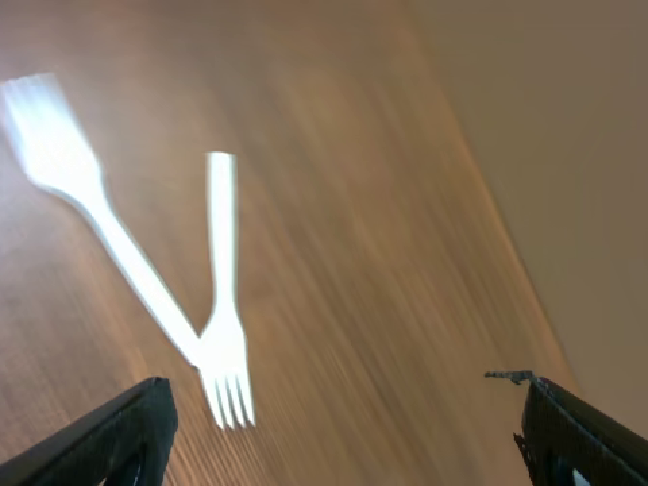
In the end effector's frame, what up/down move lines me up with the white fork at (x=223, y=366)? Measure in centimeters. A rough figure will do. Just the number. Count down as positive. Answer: 10
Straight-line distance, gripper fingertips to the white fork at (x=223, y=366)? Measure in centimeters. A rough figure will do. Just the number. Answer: 18
